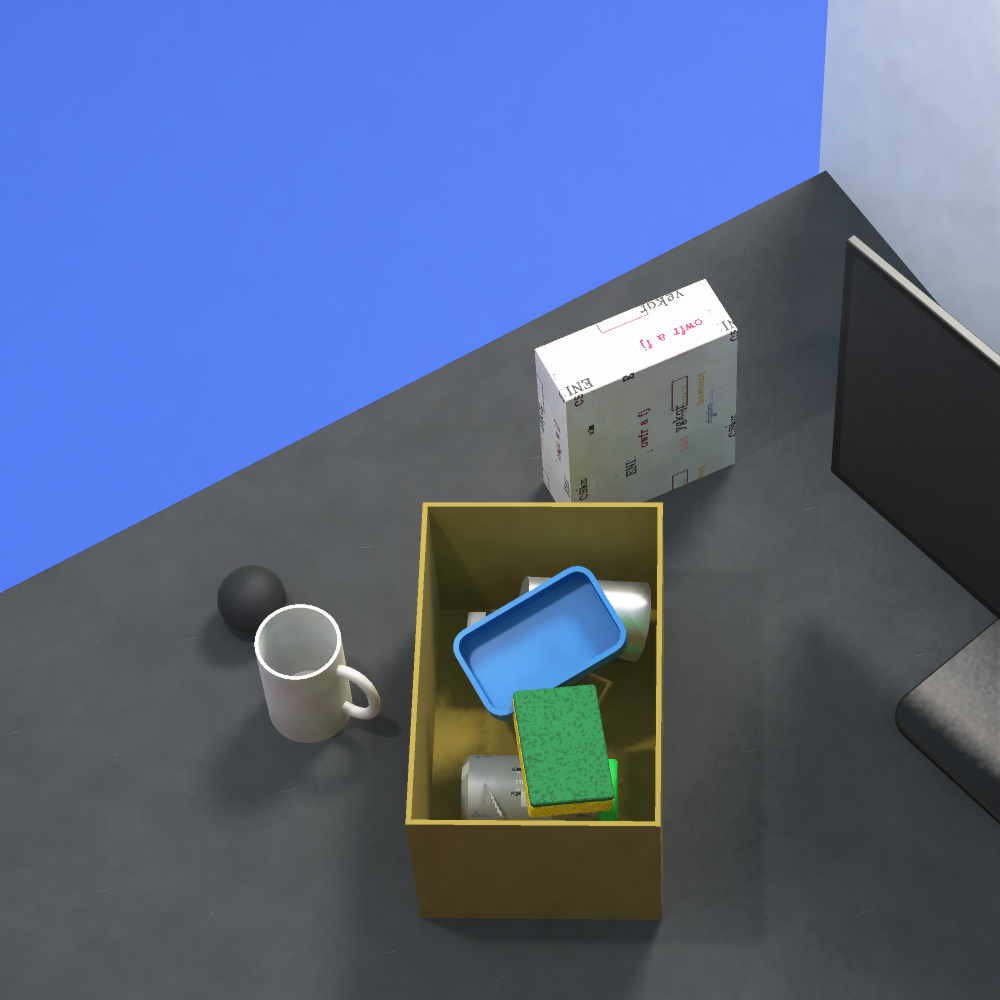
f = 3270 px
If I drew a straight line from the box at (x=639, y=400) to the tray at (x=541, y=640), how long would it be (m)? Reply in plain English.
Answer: It comes to 0.23 metres.
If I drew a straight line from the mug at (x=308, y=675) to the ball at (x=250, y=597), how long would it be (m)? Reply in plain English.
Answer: It comes to 0.13 metres.
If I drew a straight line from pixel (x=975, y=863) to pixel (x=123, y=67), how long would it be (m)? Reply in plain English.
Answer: It comes to 1.95 metres.
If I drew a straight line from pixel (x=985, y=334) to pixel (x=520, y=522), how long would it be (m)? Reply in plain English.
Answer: It comes to 0.50 metres.
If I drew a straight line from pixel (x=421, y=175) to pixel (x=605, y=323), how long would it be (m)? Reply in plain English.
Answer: It comes to 1.38 metres.
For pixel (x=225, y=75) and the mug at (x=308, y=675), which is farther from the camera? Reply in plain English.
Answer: Pixel (x=225, y=75) is the farther one.
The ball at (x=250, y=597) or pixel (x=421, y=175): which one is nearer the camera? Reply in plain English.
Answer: That's the ball at (x=250, y=597).
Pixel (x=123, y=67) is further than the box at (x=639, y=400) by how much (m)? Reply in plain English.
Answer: Close to 1.45 metres.
